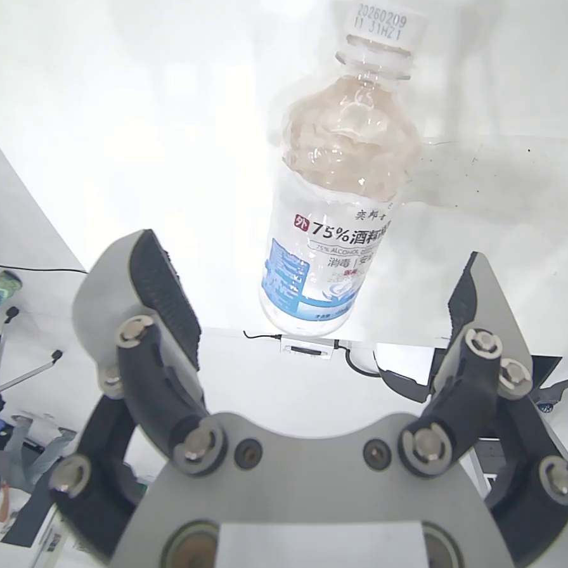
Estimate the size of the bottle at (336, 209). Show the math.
Real size: about 16.5 cm
Opposite edges: (310, 336), (379, 6)
Size in pixels = sqrt((379 - 310)^2 + (336 - 6)^2) = 337 px
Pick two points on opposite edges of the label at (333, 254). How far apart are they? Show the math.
Real size: about 5.5 cm
Opposite edges: (269, 234), (369, 266)
Size in pixels = sqrt((369 - 269)^2 + (266 - 234)^2) = 105 px
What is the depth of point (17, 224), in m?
1.197
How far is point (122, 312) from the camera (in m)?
0.086
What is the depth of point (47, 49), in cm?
15.8
